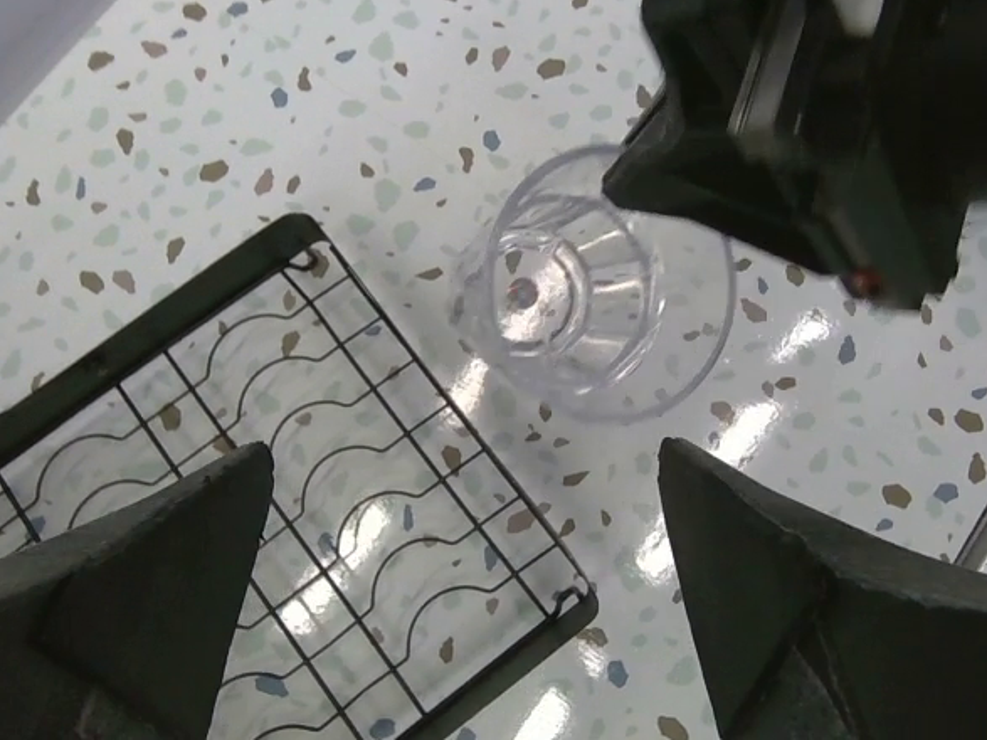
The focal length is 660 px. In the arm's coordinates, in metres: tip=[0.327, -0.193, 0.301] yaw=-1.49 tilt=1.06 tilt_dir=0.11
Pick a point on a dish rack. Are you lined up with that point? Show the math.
Dish rack: pixel (414, 584)
Going straight down, the gripper lands at: (505, 474)
Offset right in the picture ≈ -0.058 m
Offset up in the picture ≈ -0.067 m
Picture right, in the arm's axes = (cos(yaw), sin(yaw)) = (cos(-1.49), sin(-1.49)) = (0.081, -0.997)
Picture up, in the arm's axes = (-sin(yaw), cos(yaw)) = (0.997, 0.081)
Move = offset right · picture right + offset up · picture up = -0.058 · (0.081, -0.997) + (-0.067) · (0.997, 0.081) = (-0.071, 0.052) m
New position = tip + move = (0.327, -0.193) + (-0.071, 0.052) = (0.256, -0.141) m
Length of the move = √((-0.071)² + 0.052²) = 0.088 m
Lined up (within 0.02 m)? 0.088 ≥ 0.02, so no
